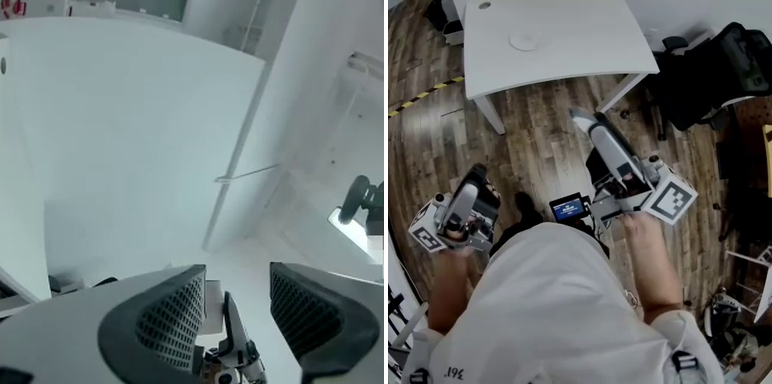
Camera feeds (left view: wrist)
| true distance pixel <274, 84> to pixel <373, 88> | 138 centimetres |
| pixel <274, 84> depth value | 118 centimetres |
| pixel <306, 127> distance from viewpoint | 183 centimetres |
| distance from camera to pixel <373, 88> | 118 centimetres |
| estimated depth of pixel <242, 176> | 183 centimetres |
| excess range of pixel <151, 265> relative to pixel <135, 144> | 110 centimetres |
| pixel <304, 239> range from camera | 232 centimetres |
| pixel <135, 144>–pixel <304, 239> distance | 252 centimetres |
